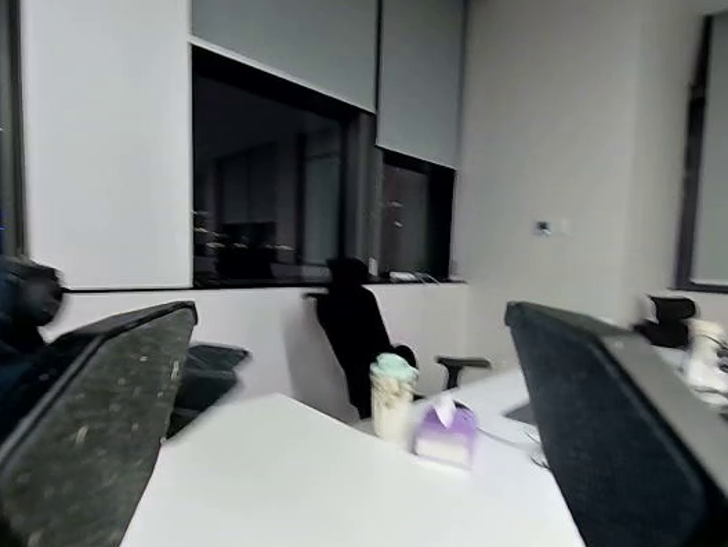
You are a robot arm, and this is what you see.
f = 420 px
For the surface at (384, 416) versus the surface at (119, 504), the deeper object is the surface at (384, 416).
The surface at (381, 388) is at a depth of 0.772 m.
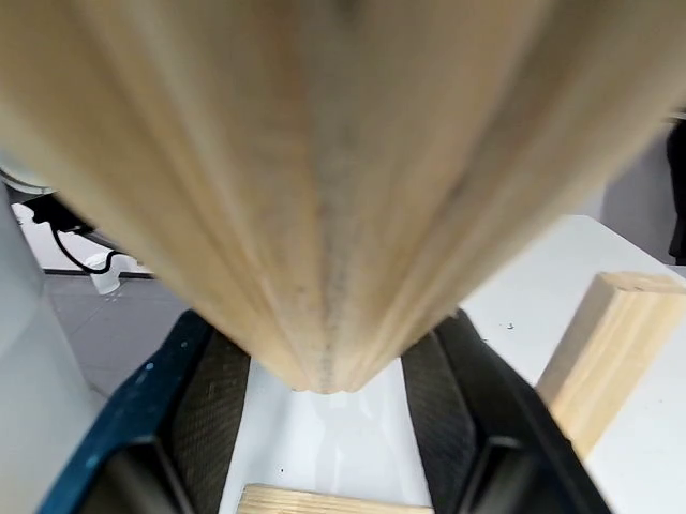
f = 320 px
The surface at (565, 112) is at a depth of 0.048 m.
